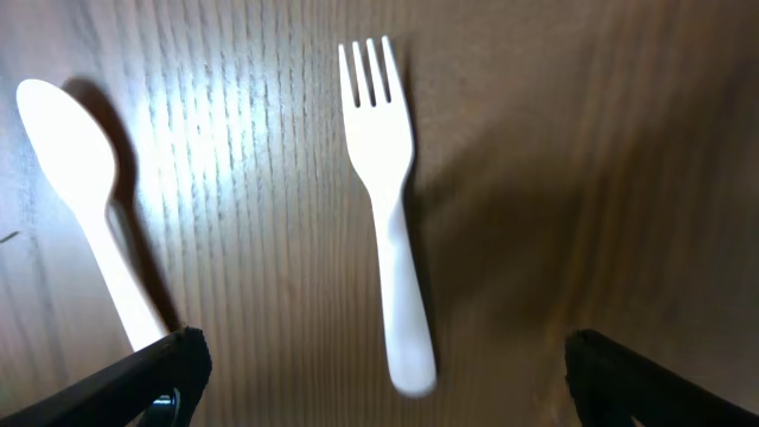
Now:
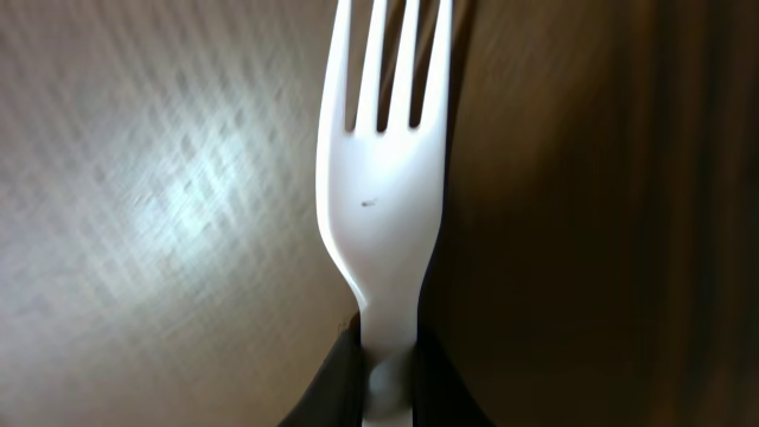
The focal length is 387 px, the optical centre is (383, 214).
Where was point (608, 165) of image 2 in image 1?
[566, 170]
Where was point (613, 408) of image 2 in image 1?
[535, 319]
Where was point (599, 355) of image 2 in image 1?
[536, 281]
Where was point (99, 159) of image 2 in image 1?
[307, 88]
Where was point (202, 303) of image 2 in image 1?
[325, 186]
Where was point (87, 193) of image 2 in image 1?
[290, 104]
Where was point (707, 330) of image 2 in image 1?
[595, 280]
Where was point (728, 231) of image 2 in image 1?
[616, 224]
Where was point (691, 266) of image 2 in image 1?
[595, 239]
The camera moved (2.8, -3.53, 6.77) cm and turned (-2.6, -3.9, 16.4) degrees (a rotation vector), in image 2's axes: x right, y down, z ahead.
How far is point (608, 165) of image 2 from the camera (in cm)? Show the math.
In image 1: (566, 170)
Lens distortion: small
Corrected for the turn = (566, 170) rotated by (2.6, 3.9, -16.4) degrees = (577, 94)
Disparity in y = 94 - 165 = -71 px
Pixels from centre = 94 - 214 = -120 px
Depth = (focal length * move down - pixels from centre * move ahead) / disparity = (387 * (-3.53) - (-120) * 6.77) / (-71) = (-1366.11 - (-812.4)) / (-71) = -553.71 / (-71) = 7.8 cm
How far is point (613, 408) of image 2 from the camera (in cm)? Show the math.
In image 1: (535, 319)
Lens distortion: small
Corrected for the turn = (535, 319) rotated by (2.6, 3.9, -16.4) degrees = (586, 252)
Disparity in y = 252 - 408 = -156 px
Pixels from centre = 252 - 214 = 38 px
Depth = (focal length * move down - pixels from centre * move ahead) / disparity = (387 * (-3.53) - 38 * 6.77) / (-156) = (-1366.11 - 257.26) / (-156) = -1623.37 / (-156) = 10.4 cm
